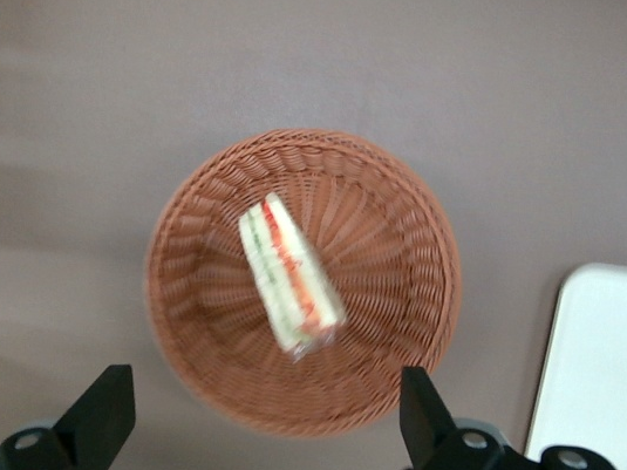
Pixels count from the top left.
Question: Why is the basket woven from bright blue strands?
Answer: The basket isn't blue; its strands are a reddish-brown colour.

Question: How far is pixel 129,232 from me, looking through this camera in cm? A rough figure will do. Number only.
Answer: 47

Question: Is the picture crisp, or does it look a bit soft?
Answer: It looks a bit soft, with fine details slightly blurred.

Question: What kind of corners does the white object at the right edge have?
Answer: Rounded corners

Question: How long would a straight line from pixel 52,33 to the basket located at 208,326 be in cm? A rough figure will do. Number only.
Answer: 33

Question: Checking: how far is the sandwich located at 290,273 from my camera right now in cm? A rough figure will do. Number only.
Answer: 37

